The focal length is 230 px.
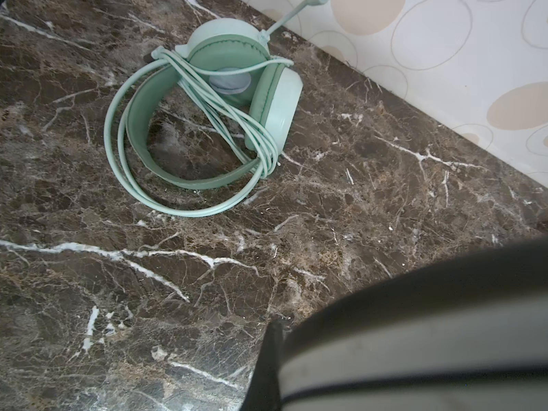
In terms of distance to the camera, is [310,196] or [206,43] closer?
[206,43]

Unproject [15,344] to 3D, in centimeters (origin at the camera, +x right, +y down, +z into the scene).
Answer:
(-24.3, 12.2, 23.2)

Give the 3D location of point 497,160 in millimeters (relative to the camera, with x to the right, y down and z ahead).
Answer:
(485, -92, 469)

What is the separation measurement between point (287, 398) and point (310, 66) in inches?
16.55

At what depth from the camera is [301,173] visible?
34.2 centimetres

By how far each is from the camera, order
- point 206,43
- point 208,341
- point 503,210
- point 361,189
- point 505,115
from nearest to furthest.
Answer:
point 206,43 < point 208,341 < point 361,189 < point 505,115 < point 503,210

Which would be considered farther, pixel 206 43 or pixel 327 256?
pixel 327 256

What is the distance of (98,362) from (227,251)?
16.0 cm

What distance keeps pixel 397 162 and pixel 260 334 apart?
340mm

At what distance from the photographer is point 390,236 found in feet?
1.188

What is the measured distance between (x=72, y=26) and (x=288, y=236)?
36.5 centimetres

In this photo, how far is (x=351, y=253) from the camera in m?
0.338

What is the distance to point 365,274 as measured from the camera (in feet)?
1.108

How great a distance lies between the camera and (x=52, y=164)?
0.266 meters

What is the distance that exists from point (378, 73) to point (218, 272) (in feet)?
1.360

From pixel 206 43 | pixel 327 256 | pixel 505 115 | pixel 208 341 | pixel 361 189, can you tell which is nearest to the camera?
pixel 206 43

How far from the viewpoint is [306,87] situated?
0.372 meters

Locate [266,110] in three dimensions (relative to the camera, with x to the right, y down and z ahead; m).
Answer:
(-0.007, -0.093, 0.244)

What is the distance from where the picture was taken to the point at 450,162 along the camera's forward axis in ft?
1.408

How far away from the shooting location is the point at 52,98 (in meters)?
0.279

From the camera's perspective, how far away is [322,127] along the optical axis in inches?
14.41

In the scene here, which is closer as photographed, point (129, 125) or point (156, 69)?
point (129, 125)

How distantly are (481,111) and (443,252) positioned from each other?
0.838 feet
